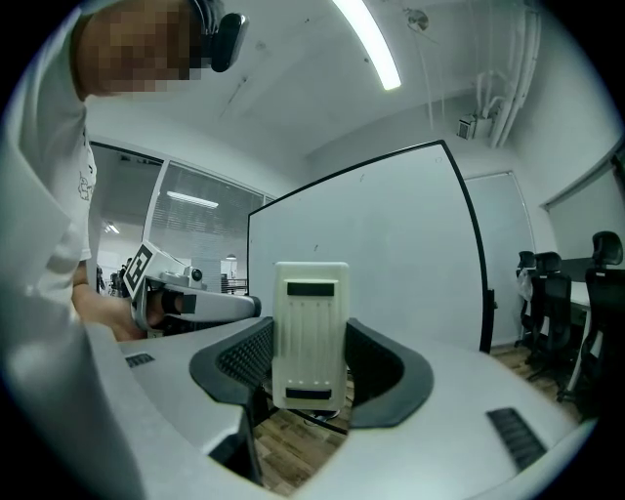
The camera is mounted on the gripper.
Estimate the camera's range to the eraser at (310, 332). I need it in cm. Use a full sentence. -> In this image, the depth of the eraser at (310, 332) is roughly 8.7 centimeters.
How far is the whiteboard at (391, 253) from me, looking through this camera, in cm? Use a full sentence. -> Measured from the camera, the whiteboard at (391, 253) is 49.3 centimeters away.
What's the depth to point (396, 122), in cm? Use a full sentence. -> The distance from the camera to point (396, 122) is 183.5 centimeters.
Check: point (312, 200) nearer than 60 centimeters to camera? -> No.
